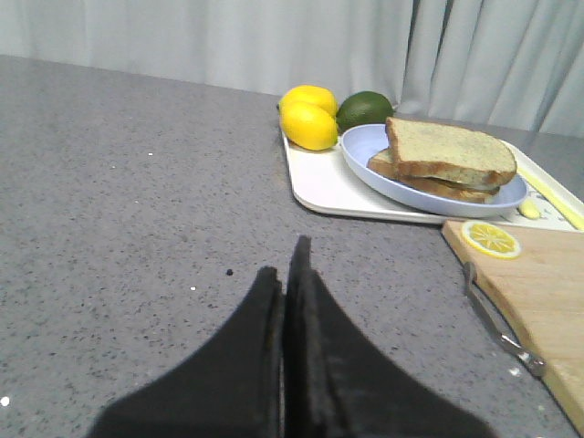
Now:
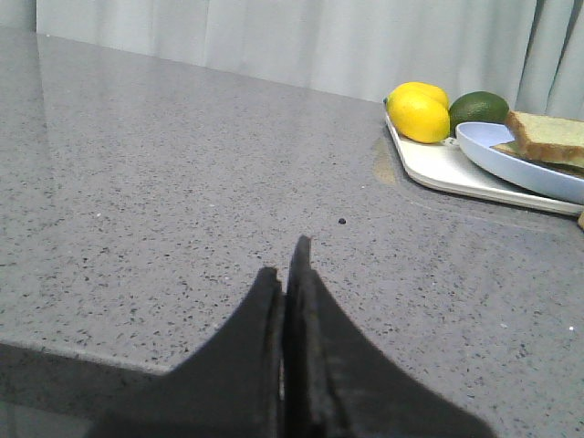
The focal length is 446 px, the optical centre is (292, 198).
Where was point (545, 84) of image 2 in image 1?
[427, 69]
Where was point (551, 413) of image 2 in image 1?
out of view
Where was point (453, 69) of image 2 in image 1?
[344, 58]
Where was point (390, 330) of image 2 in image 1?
hidden
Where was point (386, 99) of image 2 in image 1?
[278, 105]
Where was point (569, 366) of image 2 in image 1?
hidden
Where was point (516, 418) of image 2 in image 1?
out of view
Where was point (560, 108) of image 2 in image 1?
[442, 90]
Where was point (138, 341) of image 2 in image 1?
out of view
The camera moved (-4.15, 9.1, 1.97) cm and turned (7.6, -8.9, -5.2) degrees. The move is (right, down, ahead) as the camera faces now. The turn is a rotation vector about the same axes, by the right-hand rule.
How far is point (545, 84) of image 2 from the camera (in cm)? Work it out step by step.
Match in image 1: (427, 69)
Lens distortion: small
Without the rotation = (427, 69) rotated by (-7.6, 8.9, 5.2) degrees = (511, 141)
Parallax in y = 141 - 84 = 57 px
Pixels from centre = 141 - 198 = -57 px
Depth = (focal length * move down - pixels from centre * move ahead) / parallax = (446 * 9.1 - (-57) * 1.97) / 57 = (4058.6 - (-112.29)) / 57 = 4170.89 / 57 = 73.2 cm
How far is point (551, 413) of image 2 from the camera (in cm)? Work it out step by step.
Match in image 1: out of view, so can't triangulate
Estimated depth: about 20.3 cm
